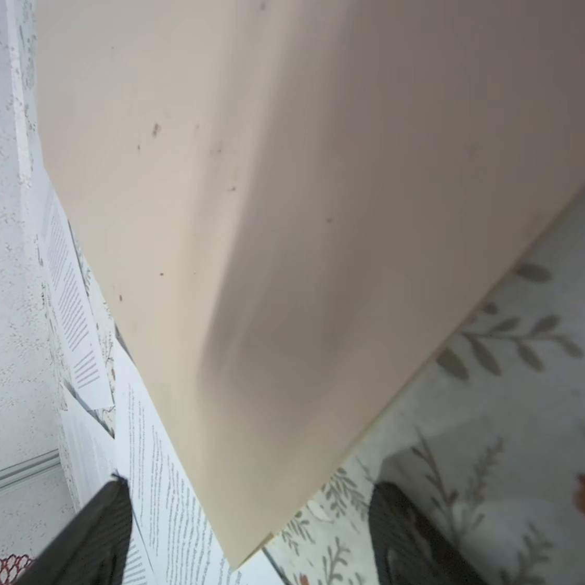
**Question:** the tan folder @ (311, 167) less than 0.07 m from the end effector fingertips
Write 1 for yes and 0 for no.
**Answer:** 0

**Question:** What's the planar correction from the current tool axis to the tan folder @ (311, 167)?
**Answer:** right by 0.017 m / up by 0.077 m

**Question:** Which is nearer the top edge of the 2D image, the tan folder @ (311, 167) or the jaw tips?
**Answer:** the tan folder @ (311, 167)

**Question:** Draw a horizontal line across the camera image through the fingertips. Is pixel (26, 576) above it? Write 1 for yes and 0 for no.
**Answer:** 0

